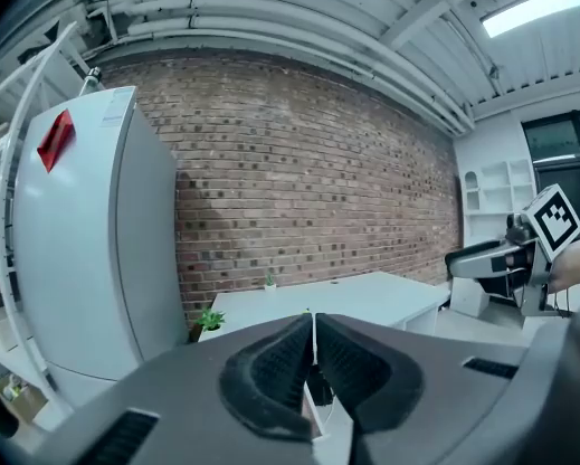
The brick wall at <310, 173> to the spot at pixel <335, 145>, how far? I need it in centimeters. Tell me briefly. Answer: Around 32.7 cm, point to point.
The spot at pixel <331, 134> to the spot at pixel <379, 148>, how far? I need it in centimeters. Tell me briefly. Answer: Around 49.1 cm, point to point.
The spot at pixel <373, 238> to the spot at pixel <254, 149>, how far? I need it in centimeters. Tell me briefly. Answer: Around 109.3 cm, point to point.
